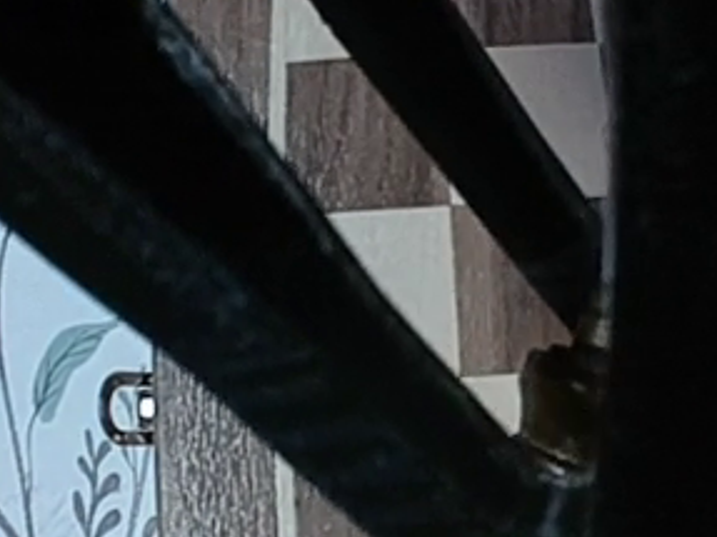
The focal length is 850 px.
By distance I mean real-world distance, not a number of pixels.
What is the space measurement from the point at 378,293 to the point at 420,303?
0.094m

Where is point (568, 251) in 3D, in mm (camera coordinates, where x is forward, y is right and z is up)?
(96, 24, 2)

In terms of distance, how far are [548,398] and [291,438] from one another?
3.8 centimetres

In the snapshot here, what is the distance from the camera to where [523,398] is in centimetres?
8.8

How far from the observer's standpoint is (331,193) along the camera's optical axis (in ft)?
0.506

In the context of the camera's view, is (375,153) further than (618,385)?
Yes

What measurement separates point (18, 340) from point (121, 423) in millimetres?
31

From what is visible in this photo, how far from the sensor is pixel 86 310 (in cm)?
18.1

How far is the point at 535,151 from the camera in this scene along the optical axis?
9.5cm

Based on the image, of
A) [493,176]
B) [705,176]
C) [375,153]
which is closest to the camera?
[705,176]

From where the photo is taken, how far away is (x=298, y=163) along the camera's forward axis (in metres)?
0.156

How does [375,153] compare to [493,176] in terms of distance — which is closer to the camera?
[493,176]

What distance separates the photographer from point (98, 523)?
0.171m

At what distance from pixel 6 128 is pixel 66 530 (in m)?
0.150

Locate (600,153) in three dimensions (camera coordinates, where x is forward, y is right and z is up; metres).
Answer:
(0.149, 0.044, 0.021)

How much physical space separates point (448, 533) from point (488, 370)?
0.092 meters

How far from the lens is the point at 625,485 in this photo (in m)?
0.048

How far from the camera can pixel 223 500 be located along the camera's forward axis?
14.6 cm

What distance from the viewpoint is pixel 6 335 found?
0.596 feet

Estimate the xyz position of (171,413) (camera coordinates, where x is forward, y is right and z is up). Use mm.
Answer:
(150, -34, -26)

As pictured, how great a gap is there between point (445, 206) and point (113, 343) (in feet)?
0.258

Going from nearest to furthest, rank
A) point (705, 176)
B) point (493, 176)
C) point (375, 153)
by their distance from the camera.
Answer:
1. point (705, 176)
2. point (493, 176)
3. point (375, 153)
